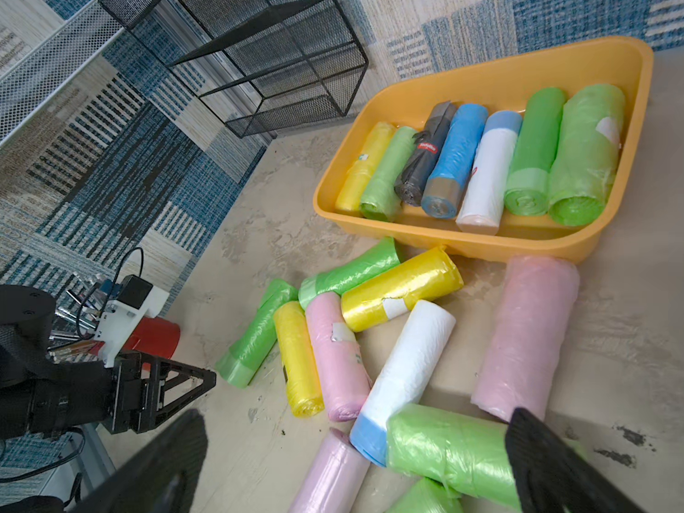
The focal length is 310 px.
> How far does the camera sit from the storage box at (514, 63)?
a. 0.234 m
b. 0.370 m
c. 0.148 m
b
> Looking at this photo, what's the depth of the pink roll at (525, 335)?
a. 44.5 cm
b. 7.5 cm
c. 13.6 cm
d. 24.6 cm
d
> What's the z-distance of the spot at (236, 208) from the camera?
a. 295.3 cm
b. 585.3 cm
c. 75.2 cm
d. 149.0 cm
c
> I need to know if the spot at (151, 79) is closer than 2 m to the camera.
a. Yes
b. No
a
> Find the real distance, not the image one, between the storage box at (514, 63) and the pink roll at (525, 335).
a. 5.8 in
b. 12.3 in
b
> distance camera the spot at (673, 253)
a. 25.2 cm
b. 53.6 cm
a
